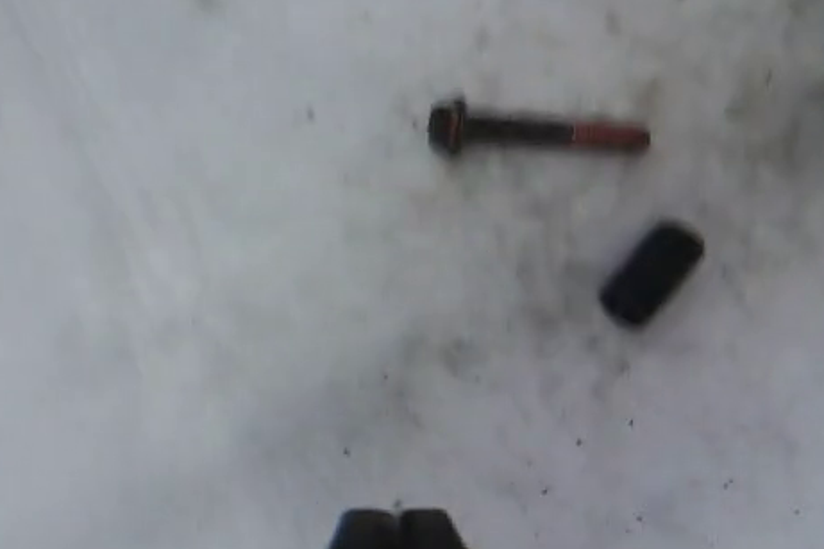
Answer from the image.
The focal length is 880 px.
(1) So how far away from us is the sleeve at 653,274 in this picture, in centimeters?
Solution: About 28.0 centimeters.
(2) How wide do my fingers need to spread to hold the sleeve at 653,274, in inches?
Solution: About 0.7 inches.
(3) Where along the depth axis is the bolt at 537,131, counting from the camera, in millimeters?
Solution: About 294 millimeters.
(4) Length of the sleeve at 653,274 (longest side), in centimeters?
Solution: About 3.7 centimeters.
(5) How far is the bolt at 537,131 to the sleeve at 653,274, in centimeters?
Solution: About 6.1 centimeters.
